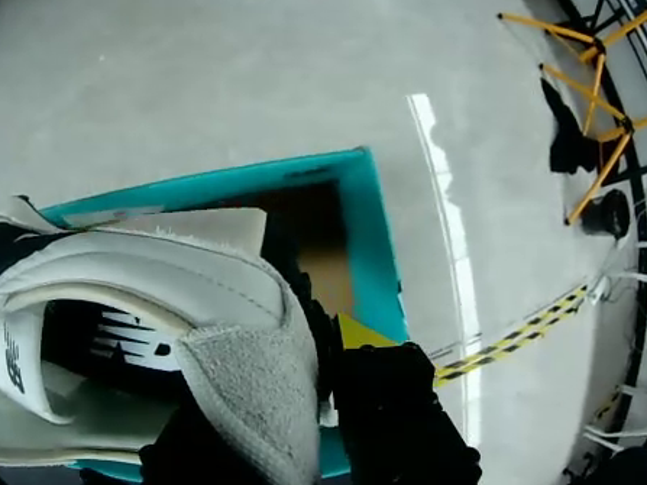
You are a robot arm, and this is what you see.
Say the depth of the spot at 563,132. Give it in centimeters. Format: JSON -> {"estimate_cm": 129.5}
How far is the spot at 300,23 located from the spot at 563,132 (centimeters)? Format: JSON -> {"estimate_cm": 157.5}
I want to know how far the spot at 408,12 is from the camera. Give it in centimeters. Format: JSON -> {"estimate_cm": 119.4}
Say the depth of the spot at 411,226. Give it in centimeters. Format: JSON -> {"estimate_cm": 120.4}
